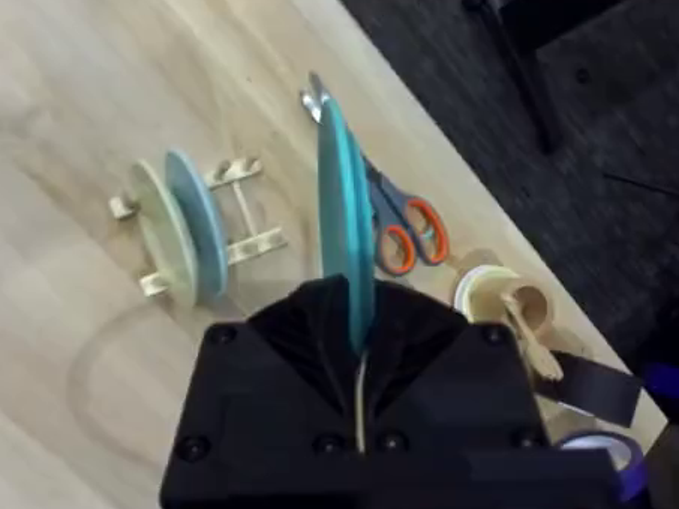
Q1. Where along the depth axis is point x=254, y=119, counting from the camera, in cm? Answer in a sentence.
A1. The estimated depth of point x=254, y=119 from the camera is 50.1 centimetres.

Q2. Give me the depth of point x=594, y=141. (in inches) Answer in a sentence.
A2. Point x=594, y=141 appears at a camera distance of 67.9 inches.

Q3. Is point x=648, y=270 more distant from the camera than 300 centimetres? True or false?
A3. False.

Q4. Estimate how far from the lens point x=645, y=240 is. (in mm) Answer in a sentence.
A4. Relative to the camera, point x=645, y=240 sits at a depth of 1792 millimetres.

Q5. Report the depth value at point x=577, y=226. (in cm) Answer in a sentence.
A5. From the viewpoint of this photo, point x=577, y=226 is 170.2 centimetres away.

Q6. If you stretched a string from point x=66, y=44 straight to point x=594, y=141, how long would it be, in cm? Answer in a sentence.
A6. The actual distance between point x=66, y=44 and point x=594, y=141 is close to 165.0 centimetres.

